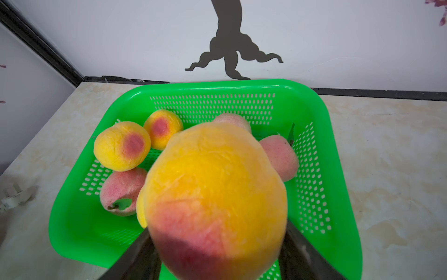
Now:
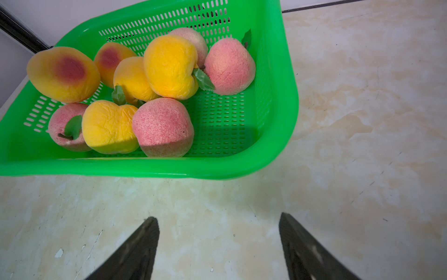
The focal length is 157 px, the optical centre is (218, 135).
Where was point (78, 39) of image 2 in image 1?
[129, 100]
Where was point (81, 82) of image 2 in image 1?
[137, 156]
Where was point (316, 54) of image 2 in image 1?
[349, 147]
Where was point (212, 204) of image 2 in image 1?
out of view
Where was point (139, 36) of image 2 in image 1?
[186, 105]
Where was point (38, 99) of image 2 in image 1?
[93, 162]
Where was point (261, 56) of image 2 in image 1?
[309, 163]
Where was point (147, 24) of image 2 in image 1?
[196, 98]
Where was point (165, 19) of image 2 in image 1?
[214, 98]
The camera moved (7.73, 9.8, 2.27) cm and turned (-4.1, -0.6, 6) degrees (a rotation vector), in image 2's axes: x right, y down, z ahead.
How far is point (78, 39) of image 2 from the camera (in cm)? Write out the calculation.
Match in image 1: (129, 100)
Lens distortion: small, but non-square pixels can throw off triangulation
Depth ≈ 28.7 cm
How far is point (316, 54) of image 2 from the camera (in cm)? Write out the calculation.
Match in image 1: (349, 147)
Lens distortion: small, but non-square pixels can throw off triangulation
Depth ≈ 25.5 cm
